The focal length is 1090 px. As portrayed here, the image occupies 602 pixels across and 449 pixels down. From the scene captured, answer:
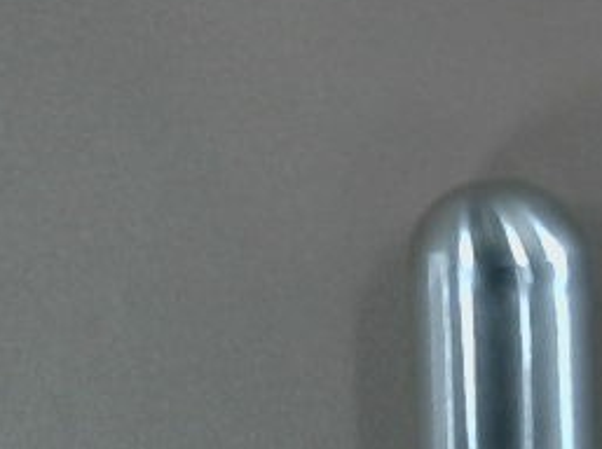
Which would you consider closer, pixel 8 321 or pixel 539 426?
pixel 539 426

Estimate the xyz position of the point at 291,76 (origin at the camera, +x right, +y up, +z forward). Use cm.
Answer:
(-0.1, 2.2, 16.0)

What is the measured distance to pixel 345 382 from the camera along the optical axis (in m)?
0.17

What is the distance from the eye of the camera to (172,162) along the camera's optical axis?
6.57 inches

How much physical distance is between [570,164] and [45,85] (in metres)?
0.08

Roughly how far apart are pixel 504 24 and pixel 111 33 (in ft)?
0.19

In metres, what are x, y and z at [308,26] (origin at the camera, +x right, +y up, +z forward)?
(0.001, 0.029, 0.158)

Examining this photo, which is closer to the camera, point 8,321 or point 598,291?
point 598,291

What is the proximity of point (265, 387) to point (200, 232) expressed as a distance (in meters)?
0.03

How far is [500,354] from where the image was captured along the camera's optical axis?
0.15 metres

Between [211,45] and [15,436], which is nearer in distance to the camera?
[211,45]

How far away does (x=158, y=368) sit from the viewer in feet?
0.57

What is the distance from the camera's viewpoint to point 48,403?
0.591 ft

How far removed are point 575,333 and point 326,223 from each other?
0.130 feet

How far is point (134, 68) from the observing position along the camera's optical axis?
6.50 inches

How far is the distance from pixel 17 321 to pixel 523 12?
92mm

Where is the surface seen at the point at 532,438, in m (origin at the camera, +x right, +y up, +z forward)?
(0.033, -0.030, 0.154)

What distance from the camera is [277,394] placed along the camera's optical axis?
171 mm

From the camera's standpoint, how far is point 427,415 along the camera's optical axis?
0.529 ft

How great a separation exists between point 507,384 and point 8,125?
8.4 centimetres

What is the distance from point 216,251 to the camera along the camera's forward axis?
0.552 ft
